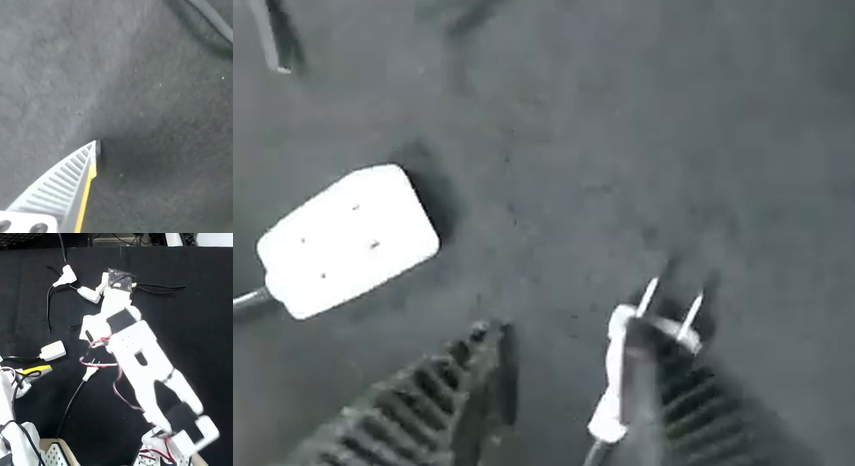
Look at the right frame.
What's the range from the camera to the socket at x=348, y=239?
(a) 14.7 cm
(b) 9.2 cm
(c) 37.5 cm
(d) 23.5 cm
d
What's the straight distance from the spot at pixel x=795, y=330 over to the socket at x=348, y=239?
(a) 40.1 cm
(b) 70.0 cm
(c) 23.0 cm
(d) 13.2 cm
d
Seen from the camera, which is farther off, the spot at pixel x=820, y=66 or the spot at pixel x=464, y=95?
(a) the spot at pixel x=820, y=66
(b) the spot at pixel x=464, y=95
b
Would you say the spot at pixel x=399, y=318 is behind the spot at pixel x=795, y=330, depth-wise, from the camera's view?
(a) Yes
(b) No
a
Estimate how far from the lens the spot at pixel x=534, y=152 is.
(a) 45.7 cm
(b) 15.9 cm
(c) 22.6 cm
(d) 32.1 cm
c
